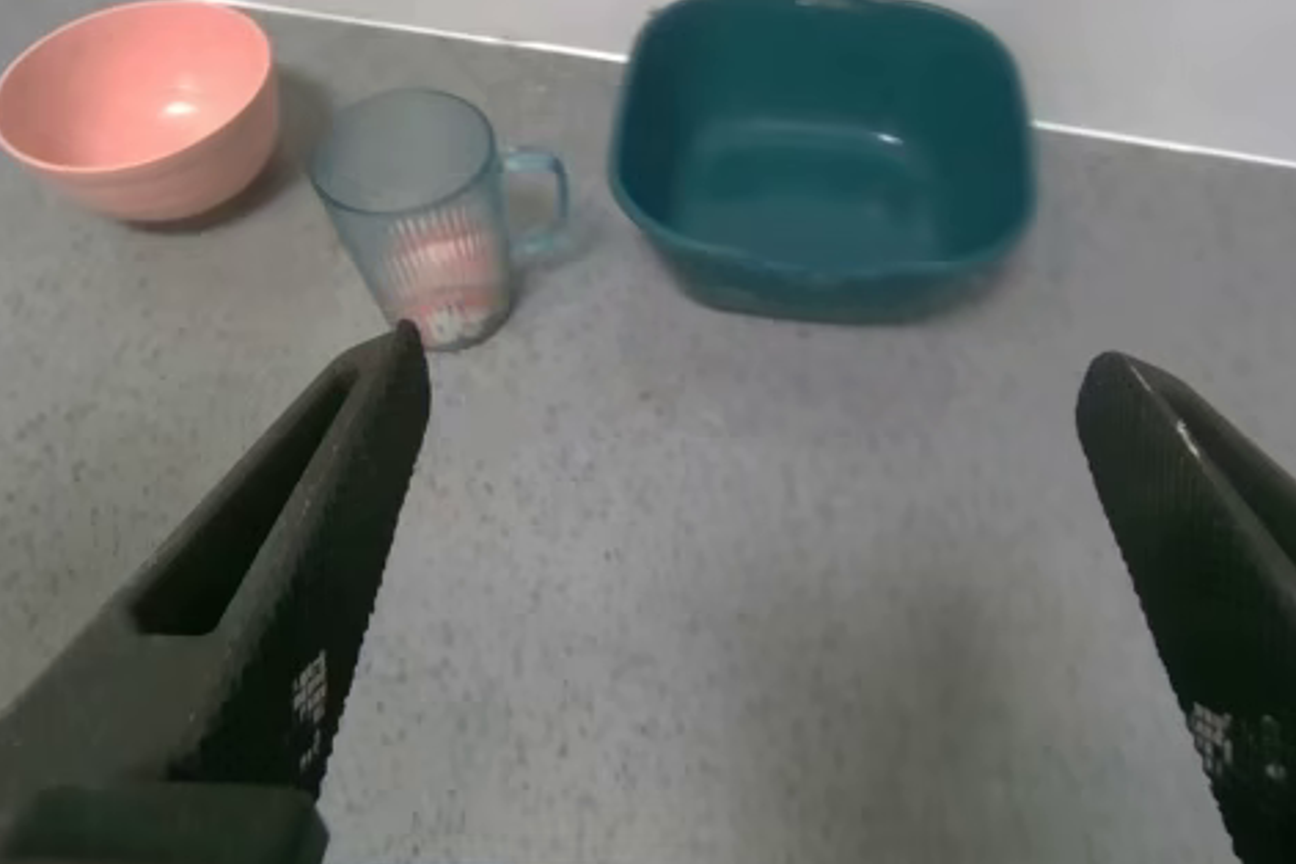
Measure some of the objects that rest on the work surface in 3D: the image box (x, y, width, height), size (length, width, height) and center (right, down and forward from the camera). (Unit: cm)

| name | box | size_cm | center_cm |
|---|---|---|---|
| clear glass mug | [308, 88, 262, 261] | [10.5, 9.0, 10.8] | [-10.0, -10.5, 45.3] |

